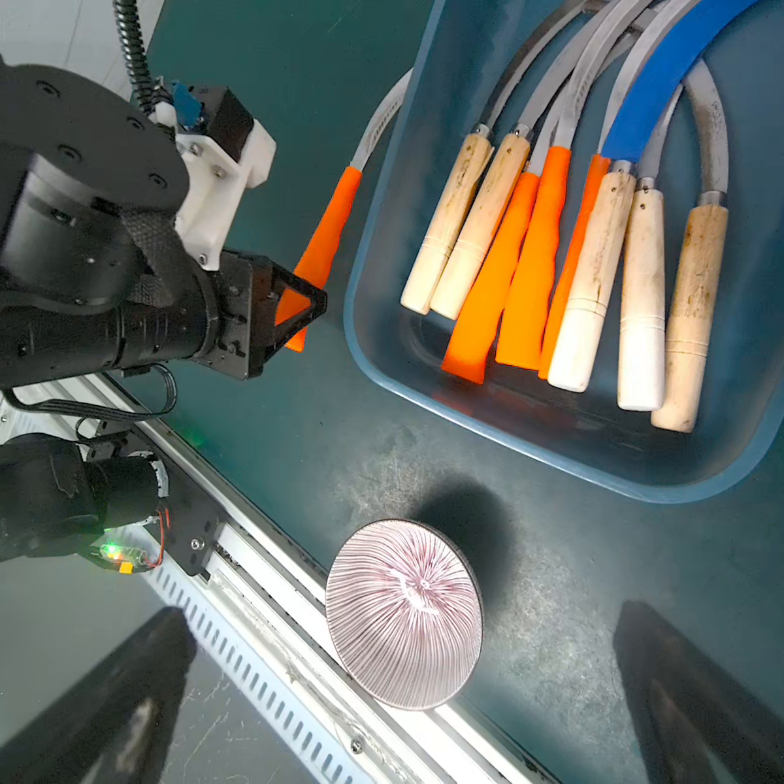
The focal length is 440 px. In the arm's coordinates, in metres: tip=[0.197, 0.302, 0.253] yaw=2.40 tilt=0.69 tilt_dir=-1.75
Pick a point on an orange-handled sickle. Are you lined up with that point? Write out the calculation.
Orange-handled sickle: pixel (472, 338)
Where the gripper would land, going straight down: (529, 497)
Gap right in the picture ≈ -0.034 m
Gap up in the picture ≈ 0.106 m
Picture right, in the arm's axes = (cos(yaw), sin(yaw)) = (cos(2.40), sin(2.40)) = (-0.737, 0.675)
Picture up, in the arm's axes = (-sin(yaw), cos(yaw)) = (-0.675, -0.737)
Move = gap right × picture right + gap up × picture up = -0.034 × (-0.737, 0.675) + 0.106 × (-0.675, -0.737) = (-0.046, -0.101) m
New position = tip + move = (0.197, 0.302) + (-0.046, -0.101) = (0.151, 0.201) m
Length of the move = √((-0.046)² + (-0.101)²) = 0.111 m
Lined up (within 0.02 m)? 0.111 ≥ 0.02, so no
